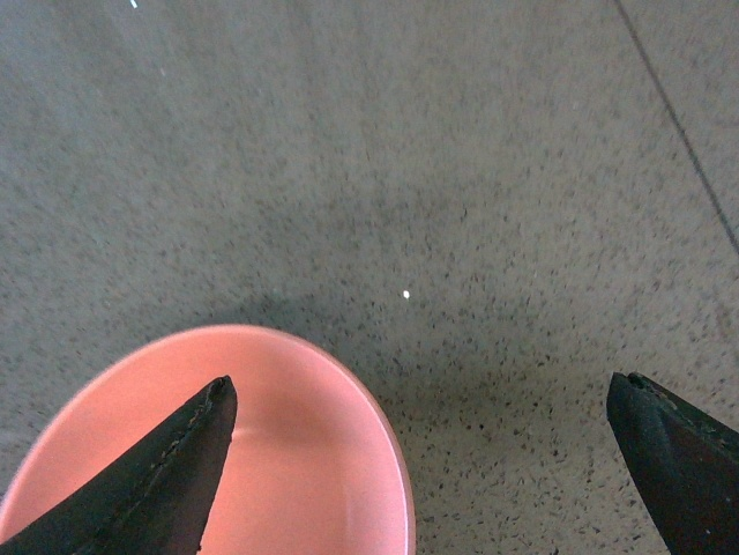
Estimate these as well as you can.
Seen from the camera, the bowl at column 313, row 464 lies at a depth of 20.0 cm.
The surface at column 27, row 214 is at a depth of 29.6 cm.
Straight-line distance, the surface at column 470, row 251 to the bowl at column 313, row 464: 13.2 cm.
